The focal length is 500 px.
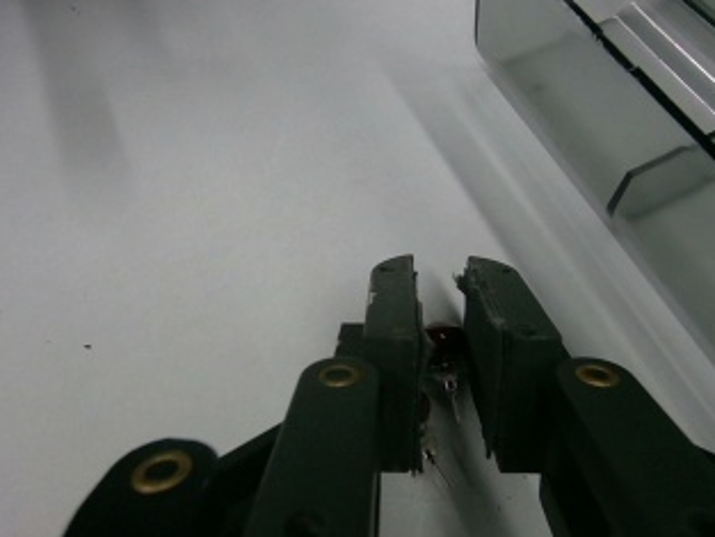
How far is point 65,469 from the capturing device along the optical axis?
115 mm

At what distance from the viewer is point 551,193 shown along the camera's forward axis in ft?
0.409

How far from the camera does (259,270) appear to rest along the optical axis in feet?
0.422

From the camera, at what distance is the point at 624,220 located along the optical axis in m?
0.103

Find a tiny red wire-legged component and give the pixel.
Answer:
[442,339]

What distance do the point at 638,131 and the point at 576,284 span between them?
0.133 ft

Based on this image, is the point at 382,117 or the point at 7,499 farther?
the point at 382,117

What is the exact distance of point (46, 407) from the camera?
12.2cm

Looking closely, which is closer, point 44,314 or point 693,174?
point 693,174

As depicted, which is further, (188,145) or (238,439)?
(188,145)

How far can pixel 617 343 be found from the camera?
10.6cm

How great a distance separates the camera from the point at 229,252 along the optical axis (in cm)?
13.2

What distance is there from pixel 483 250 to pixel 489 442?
0.055 metres

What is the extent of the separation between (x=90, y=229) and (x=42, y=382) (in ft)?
0.138

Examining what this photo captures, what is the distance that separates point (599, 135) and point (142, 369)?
0.379 feet

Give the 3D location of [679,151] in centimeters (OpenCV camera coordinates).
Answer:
(5.3, -1.9, 7.7)

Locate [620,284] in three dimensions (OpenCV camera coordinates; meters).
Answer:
(0.062, 0.004, 0.112)

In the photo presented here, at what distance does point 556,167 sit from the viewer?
0.128 metres
